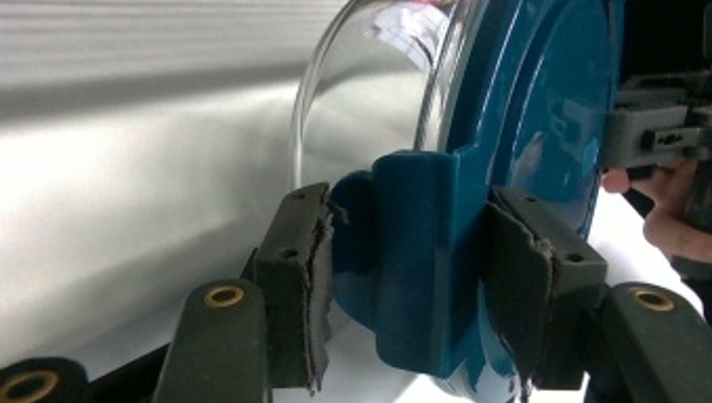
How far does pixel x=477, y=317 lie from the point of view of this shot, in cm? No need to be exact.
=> 11 centimetres
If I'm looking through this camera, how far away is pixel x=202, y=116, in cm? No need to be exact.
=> 21 centimetres
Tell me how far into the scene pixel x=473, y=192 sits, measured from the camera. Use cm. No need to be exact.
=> 9 centimetres
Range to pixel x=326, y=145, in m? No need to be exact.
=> 0.14 metres
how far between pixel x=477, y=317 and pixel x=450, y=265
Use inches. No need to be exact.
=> 1 inch
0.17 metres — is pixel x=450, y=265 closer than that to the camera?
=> Yes
